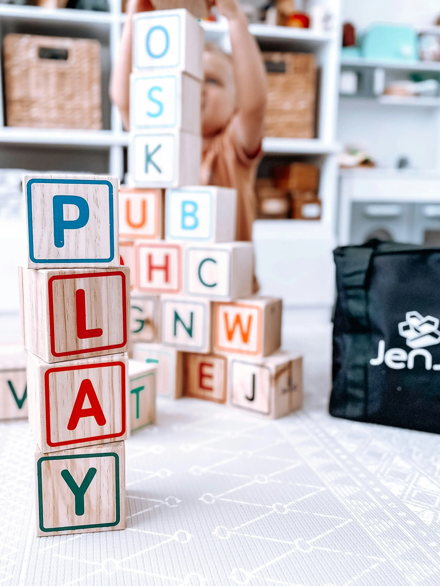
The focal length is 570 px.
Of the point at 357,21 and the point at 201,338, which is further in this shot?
the point at 357,21

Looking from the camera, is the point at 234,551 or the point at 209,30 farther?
the point at 209,30

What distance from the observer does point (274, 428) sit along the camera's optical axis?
3.78 ft

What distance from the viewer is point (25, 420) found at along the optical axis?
3.80ft

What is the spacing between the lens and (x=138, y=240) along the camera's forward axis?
1.31m

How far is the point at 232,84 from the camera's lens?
5.00 ft

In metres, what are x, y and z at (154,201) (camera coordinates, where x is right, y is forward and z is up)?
(-0.15, 1.27, 0.20)

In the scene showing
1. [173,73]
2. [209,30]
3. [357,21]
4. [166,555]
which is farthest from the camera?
[357,21]

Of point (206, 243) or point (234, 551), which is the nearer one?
point (234, 551)

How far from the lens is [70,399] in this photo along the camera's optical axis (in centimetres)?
73

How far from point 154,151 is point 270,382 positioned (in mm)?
556

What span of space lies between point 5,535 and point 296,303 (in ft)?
5.15

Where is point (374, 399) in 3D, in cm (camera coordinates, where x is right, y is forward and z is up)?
(31, 116, -22)

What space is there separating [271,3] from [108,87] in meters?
0.70

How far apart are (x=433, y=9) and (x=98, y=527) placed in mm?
2650

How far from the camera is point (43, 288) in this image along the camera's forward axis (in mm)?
702

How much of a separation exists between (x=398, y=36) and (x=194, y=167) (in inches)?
58.8

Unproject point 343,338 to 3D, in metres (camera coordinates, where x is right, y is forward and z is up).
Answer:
(0.26, 1.20, -0.09)

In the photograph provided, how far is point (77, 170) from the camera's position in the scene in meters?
2.33

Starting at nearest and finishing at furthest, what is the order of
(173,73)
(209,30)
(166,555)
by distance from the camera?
(166,555), (173,73), (209,30)

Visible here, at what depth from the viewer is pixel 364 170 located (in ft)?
7.35

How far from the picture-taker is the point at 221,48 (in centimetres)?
182

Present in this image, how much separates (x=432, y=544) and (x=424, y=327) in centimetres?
47
